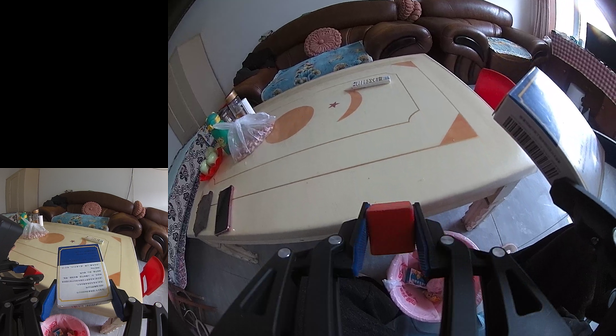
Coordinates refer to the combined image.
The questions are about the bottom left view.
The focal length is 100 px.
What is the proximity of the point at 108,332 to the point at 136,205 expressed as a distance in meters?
1.987

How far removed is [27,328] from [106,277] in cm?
9.6

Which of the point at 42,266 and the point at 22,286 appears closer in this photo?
the point at 22,286

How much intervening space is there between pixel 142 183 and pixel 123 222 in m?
1.323

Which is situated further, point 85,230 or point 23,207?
point 23,207

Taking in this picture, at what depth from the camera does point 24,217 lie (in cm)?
71.2

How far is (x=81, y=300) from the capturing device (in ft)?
0.301

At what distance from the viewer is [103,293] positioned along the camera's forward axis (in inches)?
3.80

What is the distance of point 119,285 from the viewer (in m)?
0.384

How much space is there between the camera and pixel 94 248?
13.8 centimetres

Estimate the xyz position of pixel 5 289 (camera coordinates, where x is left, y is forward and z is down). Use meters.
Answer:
(0.095, 0.081, 0.044)

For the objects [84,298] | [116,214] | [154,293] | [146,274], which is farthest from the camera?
[116,214]

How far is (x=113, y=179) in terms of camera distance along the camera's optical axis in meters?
1.585

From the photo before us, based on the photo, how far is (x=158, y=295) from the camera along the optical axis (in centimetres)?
80.3

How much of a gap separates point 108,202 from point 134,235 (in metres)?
0.891

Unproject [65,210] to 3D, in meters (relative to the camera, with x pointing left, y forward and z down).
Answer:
(0.382, 1.909, -0.897)

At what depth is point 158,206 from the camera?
1482mm
